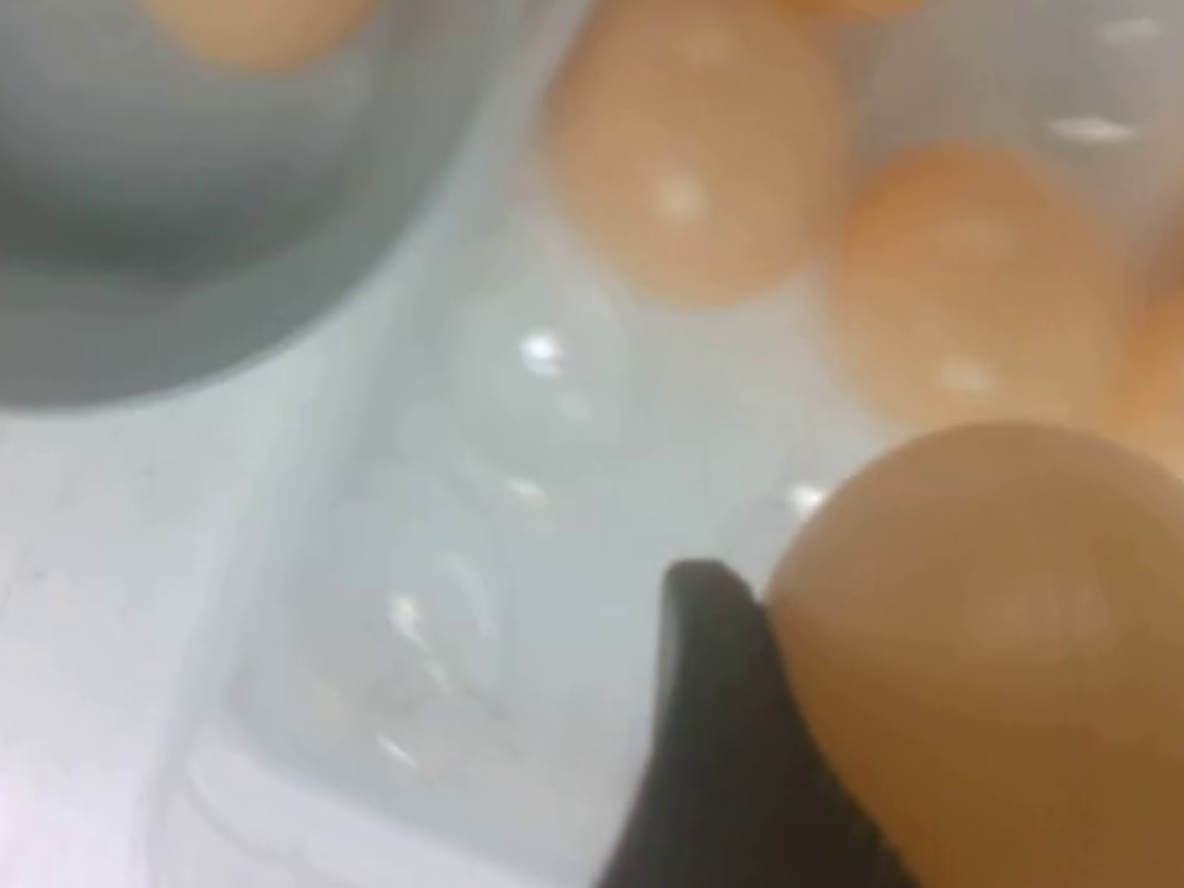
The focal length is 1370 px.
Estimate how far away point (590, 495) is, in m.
0.25
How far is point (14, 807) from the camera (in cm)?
23.5
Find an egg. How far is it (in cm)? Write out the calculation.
Pixel: (695, 124)
Edges: (617, 265), (783, 4)
Apparent size = sqrt((783 - 617)^2 + (265 - 4)^2) = 309 px
Real size ≈ 4.9 cm
Depth = focal length * real size / apparent size = 1370 * 4.9 / 309 = 21.7 cm
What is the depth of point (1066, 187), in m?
0.23
